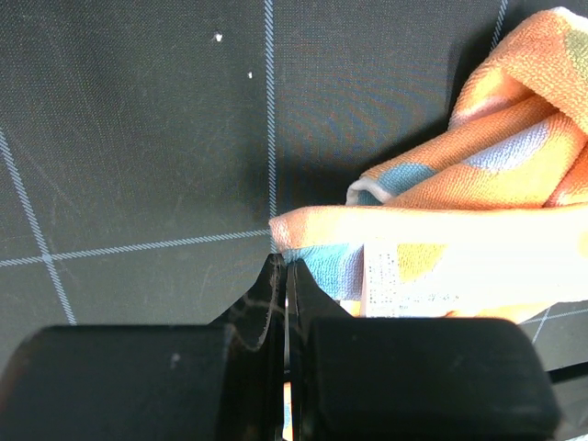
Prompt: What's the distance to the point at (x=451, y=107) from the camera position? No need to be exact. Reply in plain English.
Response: Around 174 millimeters.

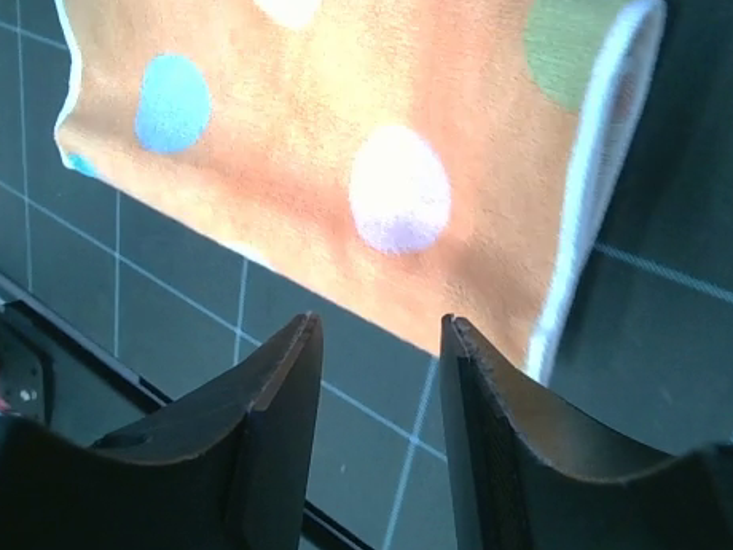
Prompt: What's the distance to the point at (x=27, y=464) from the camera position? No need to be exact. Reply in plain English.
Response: Around 36 millimeters.

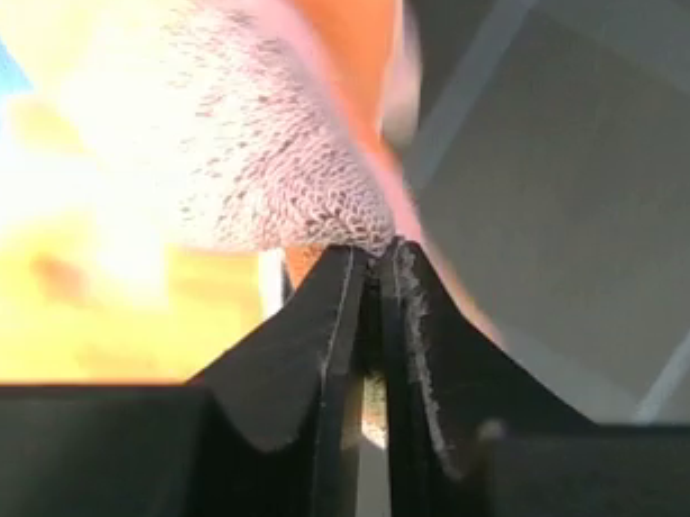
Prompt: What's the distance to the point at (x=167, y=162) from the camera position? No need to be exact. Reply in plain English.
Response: Around 151 millimeters.

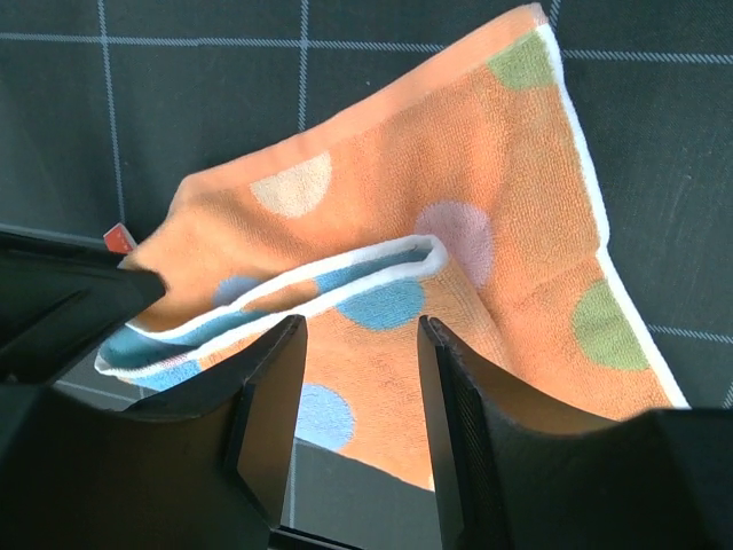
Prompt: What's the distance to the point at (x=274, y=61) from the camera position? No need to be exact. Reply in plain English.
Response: Around 207 millimeters.

